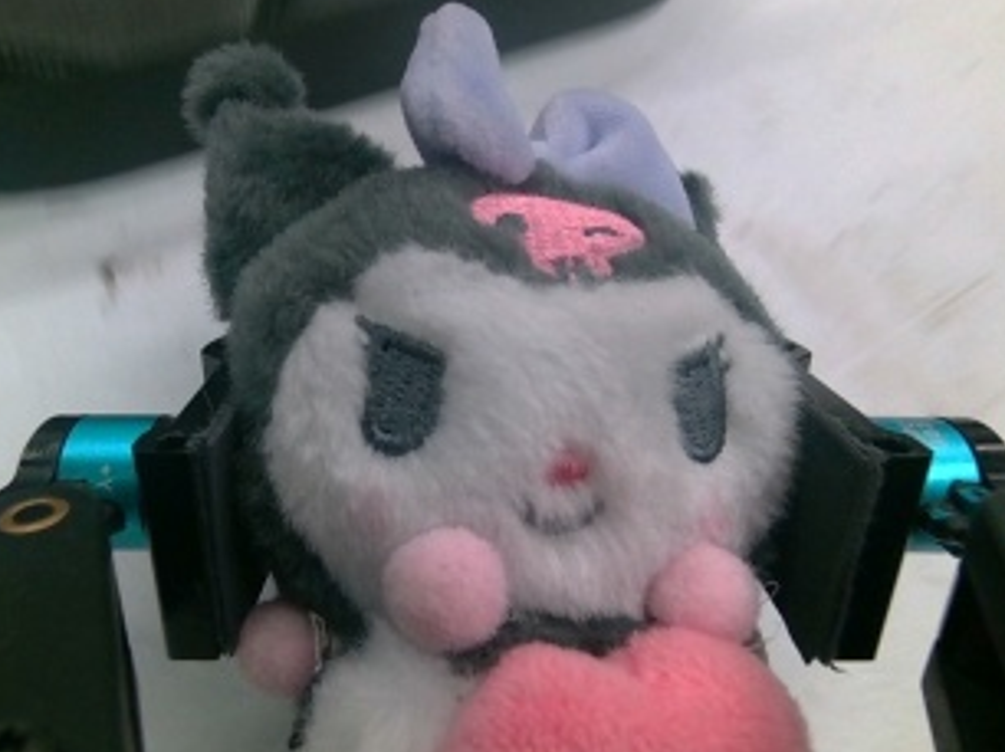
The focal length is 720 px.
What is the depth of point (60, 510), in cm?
6.8
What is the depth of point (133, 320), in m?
0.14
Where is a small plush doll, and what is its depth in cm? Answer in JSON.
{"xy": [513, 372], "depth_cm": 7.0}
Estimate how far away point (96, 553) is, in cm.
6.2
